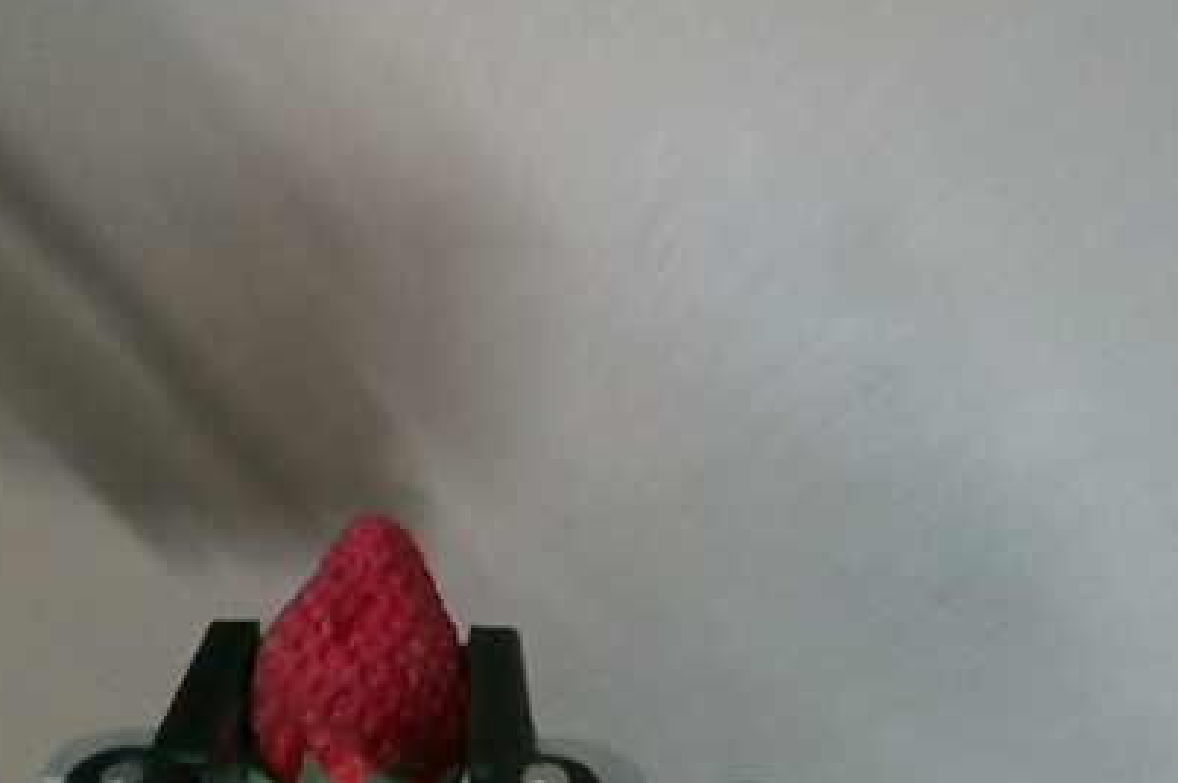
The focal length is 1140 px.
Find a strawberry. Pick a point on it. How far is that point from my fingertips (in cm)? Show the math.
Where the fingertips would meet: at (362, 736), depth ≈ 16.4 cm
Strawberry: at (361, 690), depth ≈ 13.7 cm
Ahead = object depth - fingertip depth = 13.7 - 16.4 = -2.7 cm
Right of the fingertips ≈ 0.2 cm
Down from the fingertips ≈ -1.6 cm
Distance = sqrt(ahead^2 + right^2 + down^2) = sqrt((-2.7)^2 + 0.2^2 + (-1.6)^2) = 3.1 cm
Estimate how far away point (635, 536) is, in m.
0.181
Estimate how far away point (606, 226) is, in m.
0.164
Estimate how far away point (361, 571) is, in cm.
15.0
